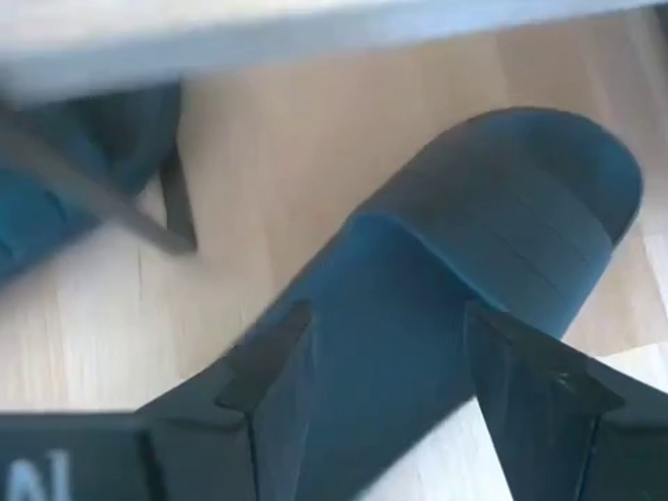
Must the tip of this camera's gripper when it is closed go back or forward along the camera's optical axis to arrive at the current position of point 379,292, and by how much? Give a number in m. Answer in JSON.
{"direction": "forward", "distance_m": 0.076}

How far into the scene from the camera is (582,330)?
21.4 cm

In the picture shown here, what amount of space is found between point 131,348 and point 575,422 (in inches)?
7.35

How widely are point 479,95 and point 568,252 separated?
0.354 ft

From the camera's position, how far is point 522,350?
0.258 feet

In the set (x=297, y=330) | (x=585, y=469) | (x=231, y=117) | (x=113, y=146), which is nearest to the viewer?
(x=585, y=469)

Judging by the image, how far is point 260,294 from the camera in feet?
0.69

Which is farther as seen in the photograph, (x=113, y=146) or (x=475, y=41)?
(x=475, y=41)

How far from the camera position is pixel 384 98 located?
0.23 m

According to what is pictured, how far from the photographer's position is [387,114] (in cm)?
23.0

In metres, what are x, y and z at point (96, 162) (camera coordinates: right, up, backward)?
(-0.093, 0.035, -0.181)

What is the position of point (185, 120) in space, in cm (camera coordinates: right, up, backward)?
(-7.2, 6.4, -22.5)

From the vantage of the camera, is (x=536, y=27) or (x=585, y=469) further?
(x=536, y=27)

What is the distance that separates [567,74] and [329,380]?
0.20m

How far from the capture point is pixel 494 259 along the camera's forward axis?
158 mm

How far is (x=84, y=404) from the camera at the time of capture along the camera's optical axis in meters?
0.20

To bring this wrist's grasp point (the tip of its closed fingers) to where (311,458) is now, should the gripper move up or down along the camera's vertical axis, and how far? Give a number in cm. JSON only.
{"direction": "down", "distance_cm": 6.0}

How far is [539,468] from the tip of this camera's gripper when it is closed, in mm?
43

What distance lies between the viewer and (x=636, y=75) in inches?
9.51

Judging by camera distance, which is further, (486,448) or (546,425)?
(486,448)

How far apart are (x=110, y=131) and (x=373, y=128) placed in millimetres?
119

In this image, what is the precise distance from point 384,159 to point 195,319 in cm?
11.8

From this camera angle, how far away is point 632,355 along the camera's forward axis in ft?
0.70

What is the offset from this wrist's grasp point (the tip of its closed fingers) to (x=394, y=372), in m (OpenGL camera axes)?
(0.009, -0.030, -0.070)

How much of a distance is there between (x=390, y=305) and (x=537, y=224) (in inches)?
2.55

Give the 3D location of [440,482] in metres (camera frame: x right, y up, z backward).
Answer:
(0.047, -0.102, -0.197)

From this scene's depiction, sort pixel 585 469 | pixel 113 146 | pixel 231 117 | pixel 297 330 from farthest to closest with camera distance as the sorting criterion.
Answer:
1. pixel 231 117
2. pixel 113 146
3. pixel 297 330
4. pixel 585 469
